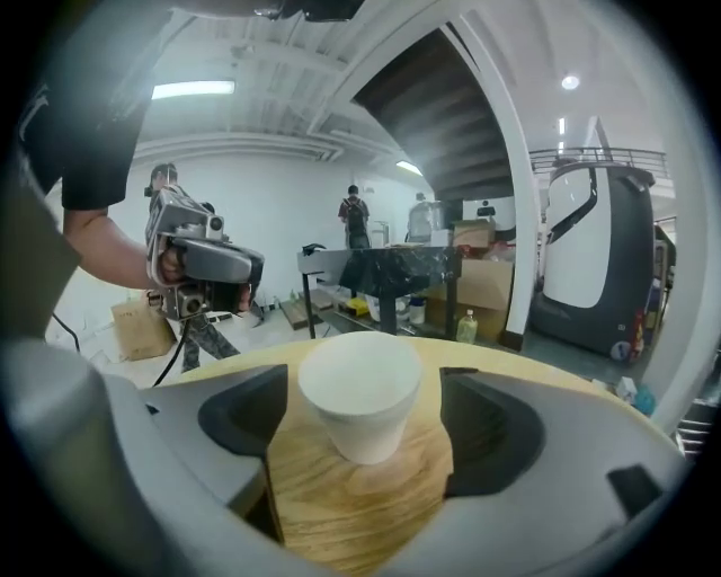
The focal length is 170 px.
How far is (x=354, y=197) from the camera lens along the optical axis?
2.58 meters

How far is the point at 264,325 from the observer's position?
6.735ft

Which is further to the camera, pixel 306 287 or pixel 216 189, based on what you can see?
pixel 216 189

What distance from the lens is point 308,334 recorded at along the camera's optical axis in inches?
70.31

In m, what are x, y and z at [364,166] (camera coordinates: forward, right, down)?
(3.225, 0.114, -2.590)

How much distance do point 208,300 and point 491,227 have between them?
164.9 centimetres

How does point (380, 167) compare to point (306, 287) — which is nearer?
point (306, 287)

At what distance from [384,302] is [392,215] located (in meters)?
3.79

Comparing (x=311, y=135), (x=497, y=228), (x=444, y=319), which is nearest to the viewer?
(x=444, y=319)

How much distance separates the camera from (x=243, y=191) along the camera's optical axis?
2.12 m

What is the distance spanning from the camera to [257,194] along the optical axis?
224.4 centimetres

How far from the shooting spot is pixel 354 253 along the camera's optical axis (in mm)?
585

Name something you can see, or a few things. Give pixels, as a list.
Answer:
- cup (362, 394)

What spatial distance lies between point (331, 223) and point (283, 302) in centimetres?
164.3

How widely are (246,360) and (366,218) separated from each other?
2713mm

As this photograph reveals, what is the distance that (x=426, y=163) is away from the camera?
2.10 meters

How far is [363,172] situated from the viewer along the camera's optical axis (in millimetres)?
3236

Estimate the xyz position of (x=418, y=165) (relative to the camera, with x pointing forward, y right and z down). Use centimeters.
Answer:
(217.9, 89.2, -183.3)
